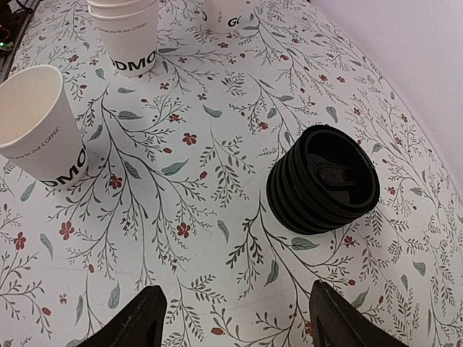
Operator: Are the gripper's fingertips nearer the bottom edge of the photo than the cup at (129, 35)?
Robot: yes
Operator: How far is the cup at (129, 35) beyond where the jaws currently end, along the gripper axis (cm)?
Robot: 23.0 cm
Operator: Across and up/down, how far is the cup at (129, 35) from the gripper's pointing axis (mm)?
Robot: left: 124 mm / up: 130 mm
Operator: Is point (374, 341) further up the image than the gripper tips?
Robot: no
